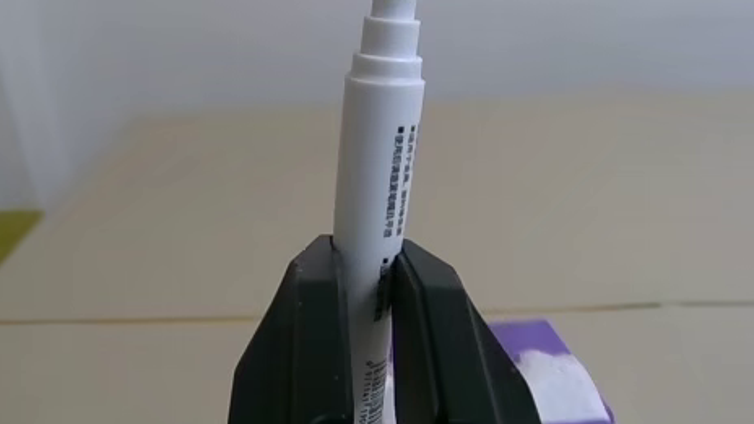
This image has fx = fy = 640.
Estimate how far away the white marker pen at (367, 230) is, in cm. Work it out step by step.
True size ≈ 1.3 cm
Edges: (334, 226), (401, 235)
Apparent size = √((401 - 334)² + (235 - 226)²) = 68 px
Distance from the camera = focal length × true size / apparent size = 640 × 1.3 / 68 = 12.2 cm
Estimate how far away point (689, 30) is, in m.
0.930
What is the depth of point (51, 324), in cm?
51.5
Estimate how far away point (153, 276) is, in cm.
56.3
